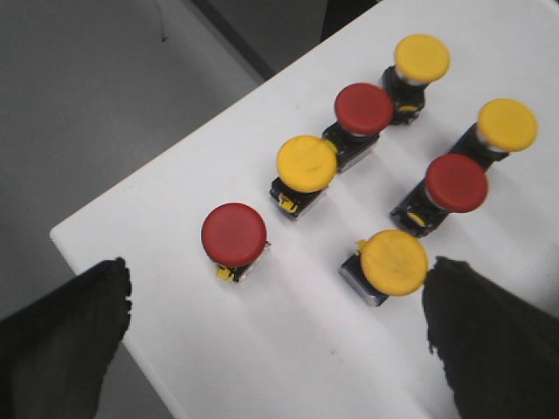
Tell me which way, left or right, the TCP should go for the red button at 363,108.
Right

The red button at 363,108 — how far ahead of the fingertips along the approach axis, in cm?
18.2 cm

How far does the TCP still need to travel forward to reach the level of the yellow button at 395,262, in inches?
4.7 in

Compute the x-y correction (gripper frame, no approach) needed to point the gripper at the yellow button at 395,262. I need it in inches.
2.7 in to the right, 2.1 in down

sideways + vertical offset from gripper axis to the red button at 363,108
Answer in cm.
5.7 cm to the right, 2.4 cm up

